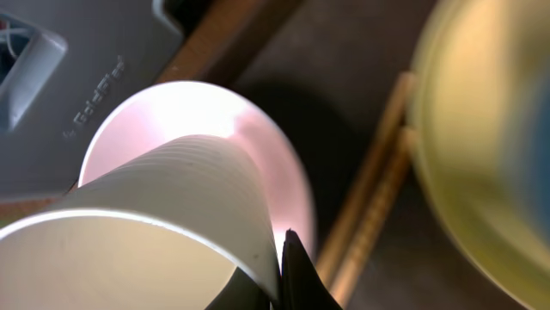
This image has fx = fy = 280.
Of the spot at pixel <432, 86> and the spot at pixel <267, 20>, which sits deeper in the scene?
The spot at pixel <267, 20>.

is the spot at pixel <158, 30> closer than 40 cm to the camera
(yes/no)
Yes.

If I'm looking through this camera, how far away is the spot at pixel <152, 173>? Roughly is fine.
8 cm.

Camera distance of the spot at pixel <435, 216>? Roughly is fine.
14 cm.

